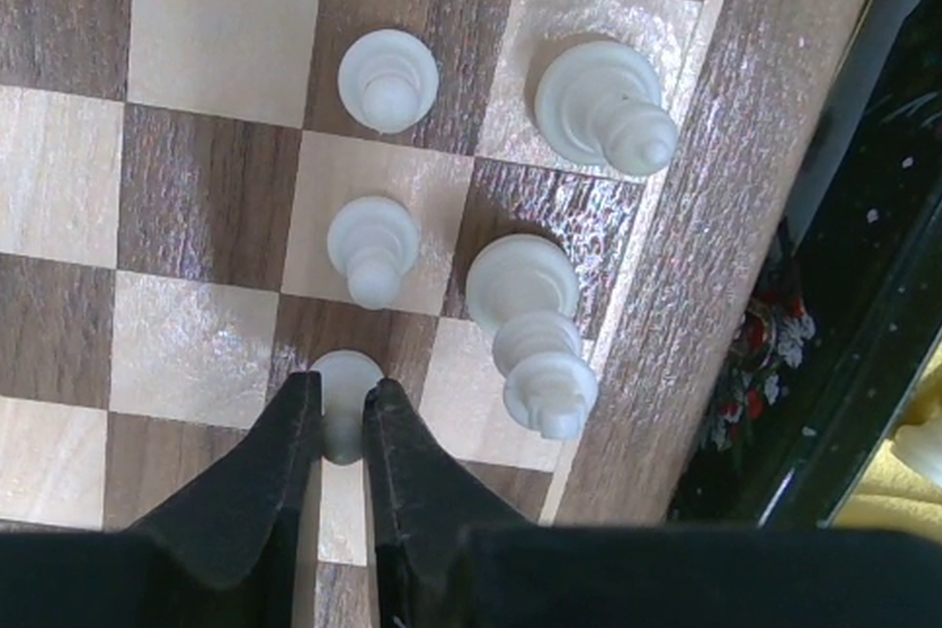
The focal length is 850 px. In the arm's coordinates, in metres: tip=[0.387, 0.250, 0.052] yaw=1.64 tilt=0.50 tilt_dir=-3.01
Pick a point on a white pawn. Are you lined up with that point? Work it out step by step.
White pawn: at (375, 229)
Going straight down, the gripper lands at: (339, 395)
Offset right in the image ~ 0.006 m
Offset up in the image ~ 0.030 m
Image right, in the arm's axes = (cos(yaw), sin(yaw)) = (cos(1.64), sin(1.64)) = (-0.069, 0.998)
Image up, in the arm's axes = (-sin(yaw), cos(yaw)) = (-0.998, -0.069)
Move = offset right * image right + offset up * image up = 0.006 * (-0.069, 0.998) + 0.030 * (-0.998, -0.069) = (-0.030, 0.004) m
Target = tip + move = (0.387, 0.250) + (-0.030, 0.004) = (0.357, 0.254) m
Distance to move = sqrt((-0.030)**2 + 0.004**2) = 0.030 m
Lined up (within 0.02 m)? 0.030 >= 0.02, so no
